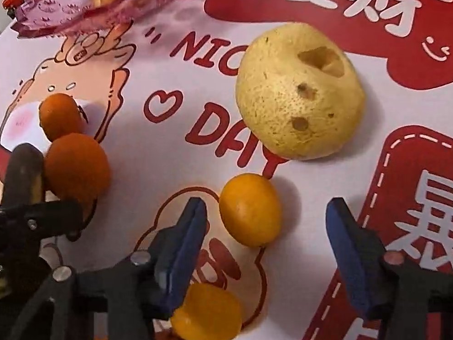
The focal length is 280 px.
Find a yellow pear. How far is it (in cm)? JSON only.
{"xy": [299, 93], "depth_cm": 11.5}
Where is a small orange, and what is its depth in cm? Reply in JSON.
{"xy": [60, 118], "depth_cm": 15.8}
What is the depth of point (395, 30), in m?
0.21
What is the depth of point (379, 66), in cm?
19.0
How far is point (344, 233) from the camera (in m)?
0.09
